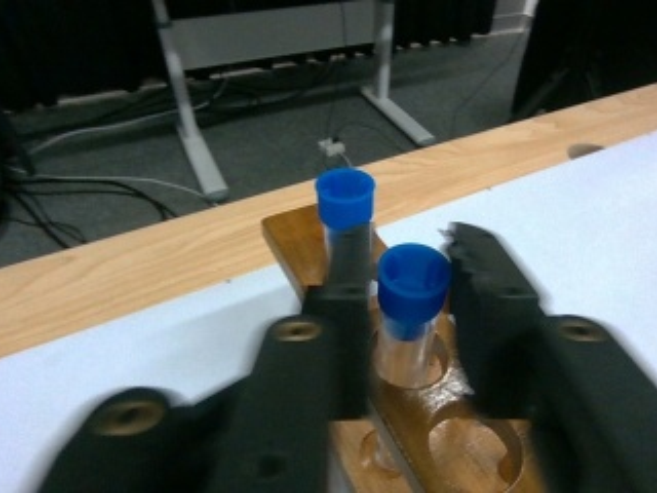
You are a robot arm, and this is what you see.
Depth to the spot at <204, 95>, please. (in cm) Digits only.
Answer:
184.9
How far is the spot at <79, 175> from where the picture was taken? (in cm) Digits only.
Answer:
149.8
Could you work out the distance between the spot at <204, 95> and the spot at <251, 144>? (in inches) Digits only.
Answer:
16.4
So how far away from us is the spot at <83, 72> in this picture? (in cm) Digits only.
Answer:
181.7
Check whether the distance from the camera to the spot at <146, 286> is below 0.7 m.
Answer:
Yep.
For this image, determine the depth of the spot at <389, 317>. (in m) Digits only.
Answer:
0.095
